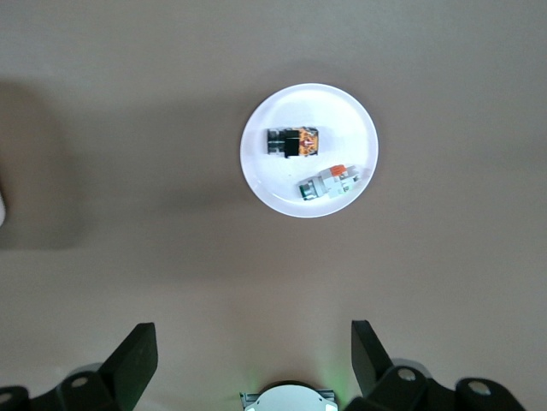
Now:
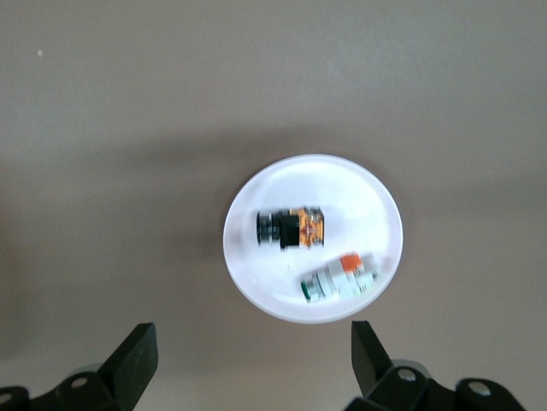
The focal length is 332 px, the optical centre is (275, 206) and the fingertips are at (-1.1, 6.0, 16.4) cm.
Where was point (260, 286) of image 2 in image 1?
[268, 189]
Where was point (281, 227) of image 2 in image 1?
[286, 140]
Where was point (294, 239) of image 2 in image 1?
[295, 151]
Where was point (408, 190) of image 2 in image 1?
[384, 116]
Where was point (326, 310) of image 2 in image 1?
[318, 208]
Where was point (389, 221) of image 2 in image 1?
[368, 140]
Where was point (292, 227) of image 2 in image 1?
[294, 140]
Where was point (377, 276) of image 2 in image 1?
[357, 179]
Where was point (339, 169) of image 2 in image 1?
[332, 96]
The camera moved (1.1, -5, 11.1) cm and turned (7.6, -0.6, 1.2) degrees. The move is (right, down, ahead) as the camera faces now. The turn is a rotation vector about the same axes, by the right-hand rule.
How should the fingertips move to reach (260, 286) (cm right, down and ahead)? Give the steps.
In image 1: (268, 189)
Lens distortion: small
Without the rotation = (268, 189) rotated by (-7.6, 0.6, -1.2) degrees = (272, 233)
Parallax in y = 233 − 286 = -53 px
Pixels from centre = 233 − 206 = 27 px
Depth = (focal length × move down − pixels from centre × move ahead) / parallax = (332 × (-5) − 27 × 11.1) / (-53) = (-1660 − 299.7) / (-53) = -1959.7 / (-53) = 37.0 cm
Right of the camera = (x − centre x) × depth / focal length = (260 − 275) × 37.0 / 332 = -1.7 cm
Down from the camera = (y − centre y) × depth / focal length = (286 − 206) × 37.0 / 332 = 8.9 cm
From the fingertips = (right, down, depth) − fingertips = (-1.7, 8.9, 37.0) − (-1.1, 6.0, 16.4) = (-0.6, 2.9, 20.6) cm
Between the fingers? no
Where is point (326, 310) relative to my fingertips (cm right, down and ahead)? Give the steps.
In image 1: (318, 208)
Lens distortion: small
Without the rotation = (318, 208) rotated by (-7.6, 0.6, -1.2) degrees = (322, 251)
Parallax in y = 251 − 310 = -59 px
Pixels from centre = 251 − 206 = 45 px
Depth = (focal length × move down − pixels from centre × move ahead) / parallax = (332 × (-5) − 45 × 11.1) / (-59) = (-1660 − 499.5) / (-59) = -2159.5 / (-59) = 36.6 cm
Right of the camera = (x − centre x) × depth / focal length = (326 − 275) × 36.6 / 332 = 5.6 cm
Down from the camera = (y − centre y) × depth / focal length = (310 − 206) × 36.6 / 332 = 11.5 cm
From the fingertips = (right, down, depth) − fingertips = (5.6, 11.5, 36.6) − (-1.1, 6.0, 16.4) = (6.7, 5.5, 20.2) cm
Between the fingers? no
